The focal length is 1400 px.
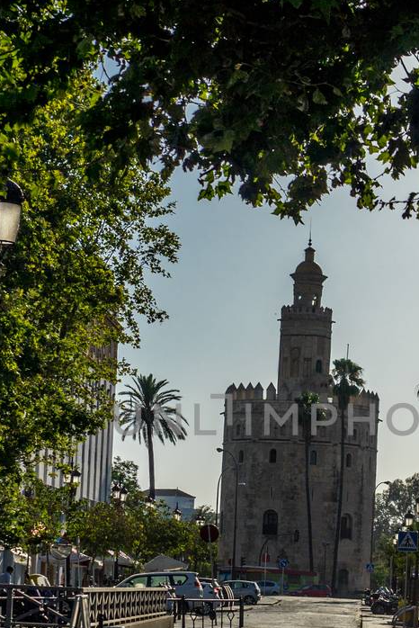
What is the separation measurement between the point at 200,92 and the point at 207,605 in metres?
37.5

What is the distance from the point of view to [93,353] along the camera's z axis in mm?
61566

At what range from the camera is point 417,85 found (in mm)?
9060

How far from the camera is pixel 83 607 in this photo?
17454mm

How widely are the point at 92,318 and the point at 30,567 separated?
20.6 m

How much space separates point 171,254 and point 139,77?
92.5 ft

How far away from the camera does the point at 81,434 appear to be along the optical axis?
3010 centimetres

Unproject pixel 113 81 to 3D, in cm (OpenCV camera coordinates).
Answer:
(-53, -130, 803)

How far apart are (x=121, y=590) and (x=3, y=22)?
581 inches

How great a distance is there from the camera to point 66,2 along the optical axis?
781cm

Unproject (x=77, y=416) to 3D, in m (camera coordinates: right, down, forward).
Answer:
(-2.71, 2.11, 29.11)

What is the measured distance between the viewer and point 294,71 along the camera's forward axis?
803 centimetres

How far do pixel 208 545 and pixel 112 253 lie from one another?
43.2 metres

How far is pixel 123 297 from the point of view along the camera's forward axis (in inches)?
1262

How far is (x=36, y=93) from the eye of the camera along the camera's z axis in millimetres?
7460

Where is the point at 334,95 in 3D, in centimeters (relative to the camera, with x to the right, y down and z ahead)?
(75, -129, 843)

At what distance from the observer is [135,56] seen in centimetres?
845
